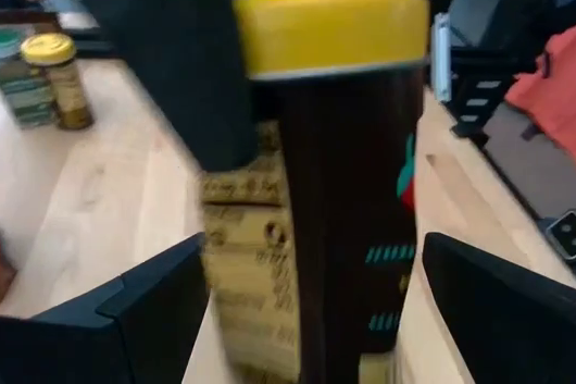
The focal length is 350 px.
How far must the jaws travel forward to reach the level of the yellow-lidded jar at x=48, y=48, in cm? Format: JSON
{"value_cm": 31.7}
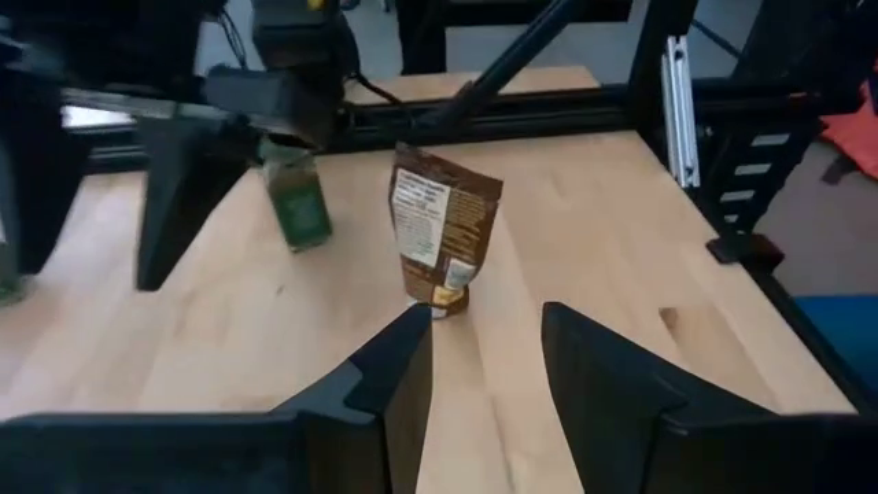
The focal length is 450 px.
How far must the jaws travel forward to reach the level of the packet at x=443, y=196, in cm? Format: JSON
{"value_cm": 18.2}
